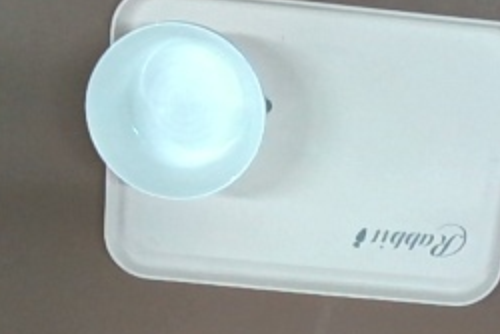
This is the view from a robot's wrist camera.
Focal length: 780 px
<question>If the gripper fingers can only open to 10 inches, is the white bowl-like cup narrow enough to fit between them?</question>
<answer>Yes</answer>
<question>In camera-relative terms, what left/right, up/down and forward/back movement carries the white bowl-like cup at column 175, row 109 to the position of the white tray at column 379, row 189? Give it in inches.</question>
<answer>5.8 inches to the right, 2.3 inches down, 1.4 inches forward</answer>
